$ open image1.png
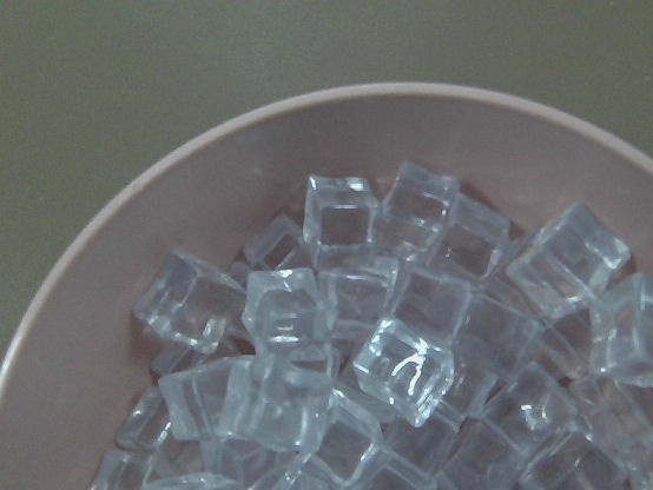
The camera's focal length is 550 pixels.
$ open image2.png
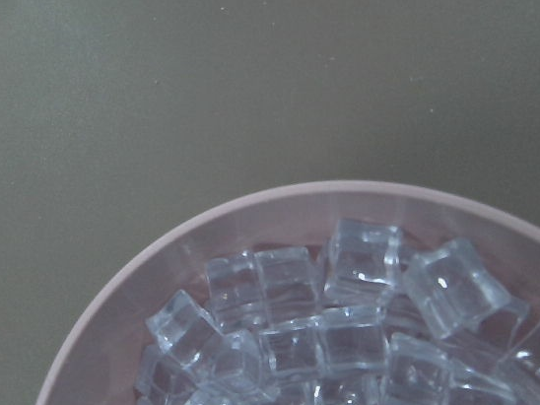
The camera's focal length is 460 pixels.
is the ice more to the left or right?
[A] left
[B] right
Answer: B
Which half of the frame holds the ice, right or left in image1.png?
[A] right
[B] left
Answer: B
